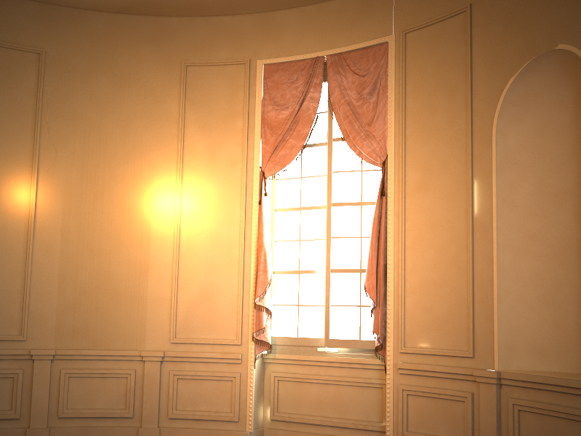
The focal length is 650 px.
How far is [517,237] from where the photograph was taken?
4883 millimetres

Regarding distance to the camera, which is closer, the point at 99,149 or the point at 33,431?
the point at 33,431

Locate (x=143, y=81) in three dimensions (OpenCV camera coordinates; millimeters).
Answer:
(-1476, -1374, 6577)

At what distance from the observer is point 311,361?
6024 millimetres

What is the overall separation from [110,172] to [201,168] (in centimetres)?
90

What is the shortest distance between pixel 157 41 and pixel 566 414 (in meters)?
5.05

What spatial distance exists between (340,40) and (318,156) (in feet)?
3.61

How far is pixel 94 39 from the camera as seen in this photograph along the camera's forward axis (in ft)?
21.5

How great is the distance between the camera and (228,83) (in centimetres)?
653

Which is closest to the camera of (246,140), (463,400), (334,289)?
(463,400)

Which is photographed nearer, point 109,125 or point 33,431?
point 33,431

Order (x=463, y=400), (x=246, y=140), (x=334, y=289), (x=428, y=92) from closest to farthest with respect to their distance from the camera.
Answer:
(x=463, y=400), (x=428, y=92), (x=334, y=289), (x=246, y=140)

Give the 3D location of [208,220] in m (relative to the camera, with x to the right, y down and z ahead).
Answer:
(-0.80, 0.03, 6.34)

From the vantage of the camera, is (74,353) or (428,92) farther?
(74,353)

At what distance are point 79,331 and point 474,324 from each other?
364cm

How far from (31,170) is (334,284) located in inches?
121

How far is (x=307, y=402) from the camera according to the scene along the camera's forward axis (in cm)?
601

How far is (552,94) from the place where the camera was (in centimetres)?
490

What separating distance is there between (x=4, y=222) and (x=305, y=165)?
2.91m

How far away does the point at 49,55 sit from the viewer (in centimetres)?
641

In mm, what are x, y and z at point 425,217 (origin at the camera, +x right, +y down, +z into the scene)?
(1120, -2, 5377)

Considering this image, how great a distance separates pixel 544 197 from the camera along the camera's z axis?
4904mm

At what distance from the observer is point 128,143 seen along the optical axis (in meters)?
6.47
